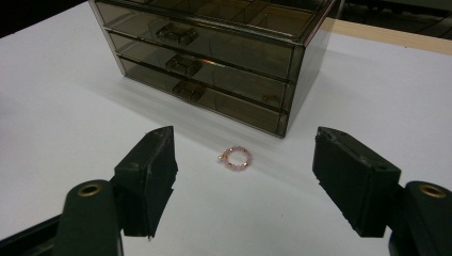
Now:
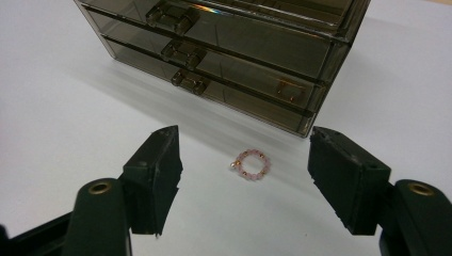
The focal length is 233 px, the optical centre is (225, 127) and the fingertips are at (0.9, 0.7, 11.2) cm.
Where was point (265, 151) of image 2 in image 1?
[249, 148]
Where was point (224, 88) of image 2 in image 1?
[215, 96]
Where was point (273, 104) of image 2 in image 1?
[255, 106]
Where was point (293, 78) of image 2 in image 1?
[269, 80]
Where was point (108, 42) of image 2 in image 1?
[121, 60]
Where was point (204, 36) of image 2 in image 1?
[201, 49]
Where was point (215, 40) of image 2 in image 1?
[209, 51]
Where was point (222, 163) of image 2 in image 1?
[210, 157]
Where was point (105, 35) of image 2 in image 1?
[120, 55]
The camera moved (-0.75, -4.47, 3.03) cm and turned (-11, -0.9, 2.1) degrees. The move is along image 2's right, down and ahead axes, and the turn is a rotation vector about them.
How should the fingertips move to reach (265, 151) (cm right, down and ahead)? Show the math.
In image 1: (249, 148)
Lens distortion: small
With the camera's turn undone = (249, 148) rotated by (11, 0.9, -2.1) degrees = (253, 102)
Disparity in y = 102 - 151 = -49 px
Pixels from centre = 102 - 127 = -25 px
Depth = (focal length · move down - pixels from centre · move ahead) / disparity = (233 · (-4.47) - (-25) · 3.03) / (-49) = (-1041.51 - (-75.75)) / (-49) = -965.76 / (-49) = 19.7 cm
Right of the camera = (x - centre x) · depth / focal length = (265 - 225) · 19.7 / 233 = 3.4 cm
Down from the camera = (y - centre y) · depth / focal length = (151 - 127) · 19.7 / 233 = 2.0 cm
From the fingertips = (right, down, depth) - fingertips = (3.4, 2.0, 19.7) - (0.9, 0.7, 11.2) = (2.5, 1.3, 8.5) cm
Between the fingers? no
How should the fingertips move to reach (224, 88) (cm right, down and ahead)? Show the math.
In image 1: (215, 96)
Lens distortion: small
With the camera's turn undone = (215, 96) rotated by (11, 0.9, -2.1) degrees = (216, 49)
Disparity in y = 49 - 88 = -39 px
Pixels from centre = 49 - 127 = -78 px
Depth = (focal length · move down - pixels from centre · move ahead) / disparity = (233 · (-4.47) - (-78) · 3.03) / (-39) = (-1041.51 - (-236.34)) / (-39) = -805.17 / (-39) = 20.6 cm
Right of the camera = (x - centre x) · depth / focal length = (224 - 225) · 20.6 / 233 = -0.1 cm
Down from the camera = (y - centre y) · depth / focal length = (88 - 127) · 20.6 / 233 = -3.4 cm
From the fingertips = (right, down, depth) - fingertips = (-0.1, -3.4, 20.6) - (0.9, 0.7, 11.2) = (-1.0, -4.1, 9.4) cm
Between the fingers? no
